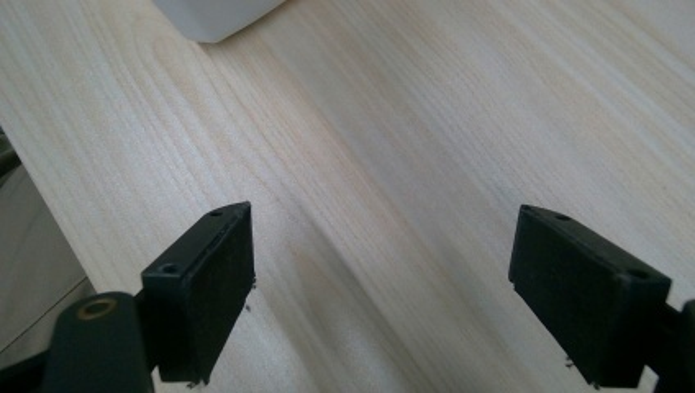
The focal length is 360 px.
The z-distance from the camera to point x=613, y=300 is 2.5 inches.
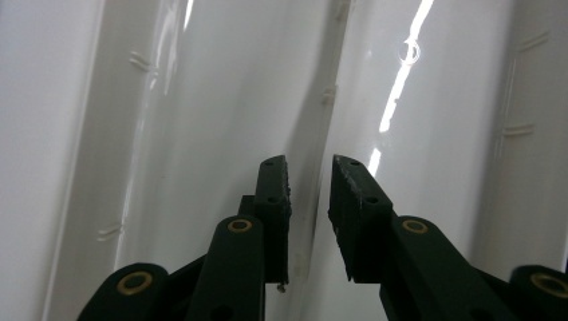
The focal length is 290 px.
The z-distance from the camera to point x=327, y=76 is 5.1 inches.
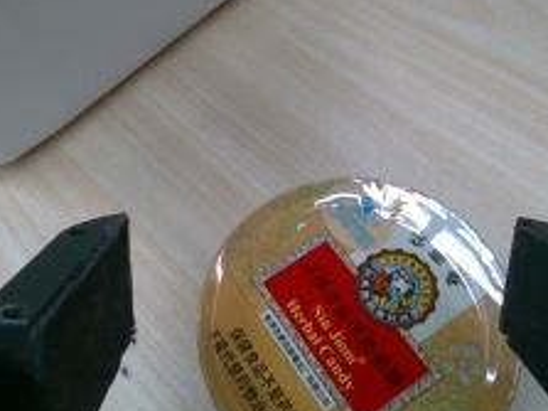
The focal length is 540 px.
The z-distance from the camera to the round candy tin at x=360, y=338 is 4.5 inches.
